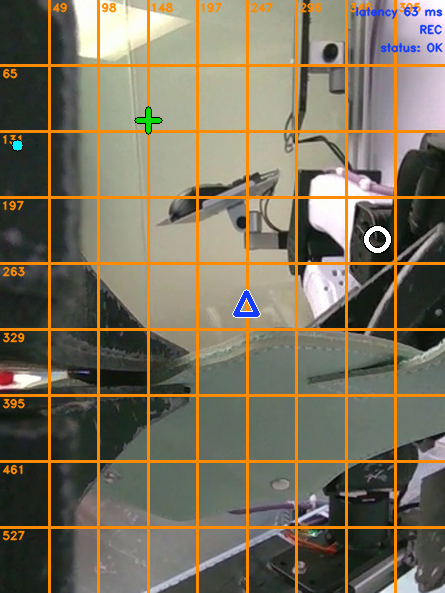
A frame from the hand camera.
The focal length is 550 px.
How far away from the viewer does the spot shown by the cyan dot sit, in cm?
3.4
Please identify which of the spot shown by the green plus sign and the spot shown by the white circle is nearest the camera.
spot shown by the white circle
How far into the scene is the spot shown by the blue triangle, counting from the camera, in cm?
167.5
